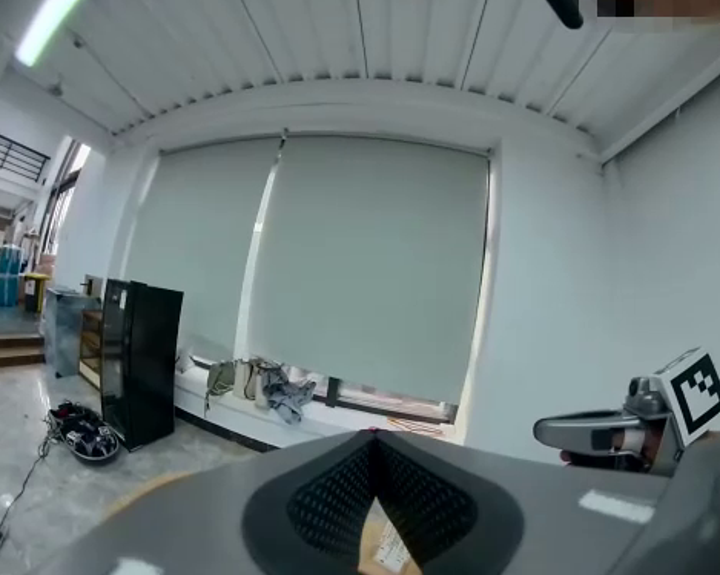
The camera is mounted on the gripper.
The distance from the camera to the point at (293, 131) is 1.92 meters.
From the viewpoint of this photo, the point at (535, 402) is 1.17 meters away.
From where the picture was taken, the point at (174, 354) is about 1.34 meters away.
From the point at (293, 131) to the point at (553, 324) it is 2.60 meters.
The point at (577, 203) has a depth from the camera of 1.33 meters.
